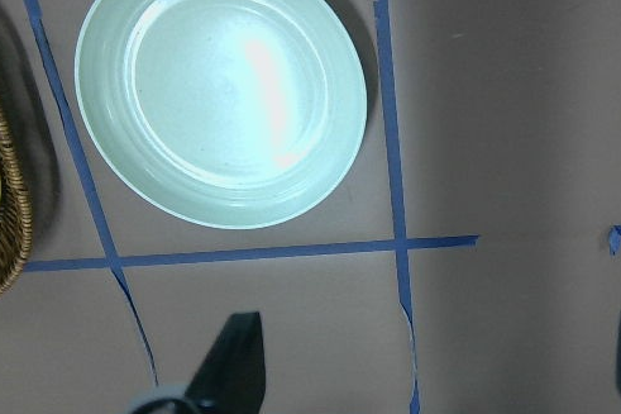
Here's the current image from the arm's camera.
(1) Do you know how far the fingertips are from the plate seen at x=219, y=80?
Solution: 31 centimeters
